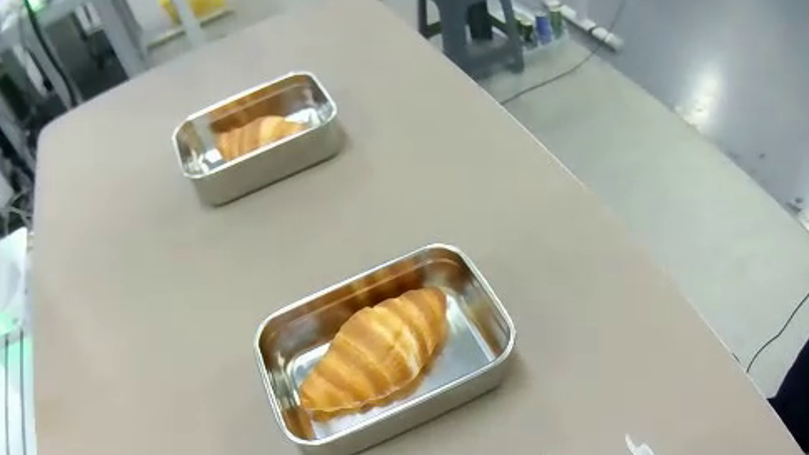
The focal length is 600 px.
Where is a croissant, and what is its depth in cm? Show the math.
Position in the image: (387, 344)
Opposite edges: (302, 384), (446, 326)
Apparent size = √((446 − 302)² + (384 − 326)²) = 155 px
True size ≈ 12.4 cm
Depth = focal length × true size ÷ apparent size = 600 × 12.4 ÷ 155 = 48.0 cm
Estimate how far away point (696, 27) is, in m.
2.111
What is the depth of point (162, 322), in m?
0.585
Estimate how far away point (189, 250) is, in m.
0.639
